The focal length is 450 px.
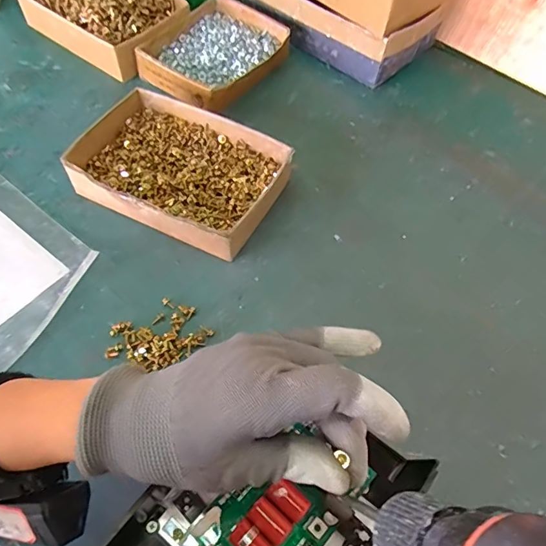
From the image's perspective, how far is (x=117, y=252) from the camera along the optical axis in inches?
18.44

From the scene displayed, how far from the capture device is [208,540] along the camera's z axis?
278mm

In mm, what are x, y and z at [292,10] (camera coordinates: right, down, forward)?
(28, -370, 655)

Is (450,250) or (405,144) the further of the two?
(405,144)

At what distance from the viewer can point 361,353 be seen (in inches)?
9.45

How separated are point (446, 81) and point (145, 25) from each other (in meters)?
0.435

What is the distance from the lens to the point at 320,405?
185mm

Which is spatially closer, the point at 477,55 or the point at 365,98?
the point at 365,98

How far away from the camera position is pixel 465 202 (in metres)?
0.535

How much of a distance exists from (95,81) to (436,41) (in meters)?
0.514

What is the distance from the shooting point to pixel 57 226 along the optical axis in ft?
1.573

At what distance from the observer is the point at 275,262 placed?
18.73 inches

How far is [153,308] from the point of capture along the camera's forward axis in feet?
1.429

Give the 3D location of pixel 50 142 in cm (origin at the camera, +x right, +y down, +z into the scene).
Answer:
(-26.9, -15.7, 54.9)

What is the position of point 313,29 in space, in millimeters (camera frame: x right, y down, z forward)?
(58, -341, 649)

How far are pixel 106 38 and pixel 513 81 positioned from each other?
0.584 m

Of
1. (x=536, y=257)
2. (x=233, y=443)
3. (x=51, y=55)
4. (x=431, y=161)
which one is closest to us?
(x=233, y=443)

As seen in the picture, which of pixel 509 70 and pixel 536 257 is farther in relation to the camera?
pixel 509 70

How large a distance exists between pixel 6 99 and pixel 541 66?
741 millimetres

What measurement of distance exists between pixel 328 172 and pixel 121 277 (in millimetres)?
268

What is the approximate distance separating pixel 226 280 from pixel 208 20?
419mm

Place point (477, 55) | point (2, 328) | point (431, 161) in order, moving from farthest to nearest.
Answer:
1. point (477, 55)
2. point (431, 161)
3. point (2, 328)

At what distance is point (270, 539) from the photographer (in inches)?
10.30
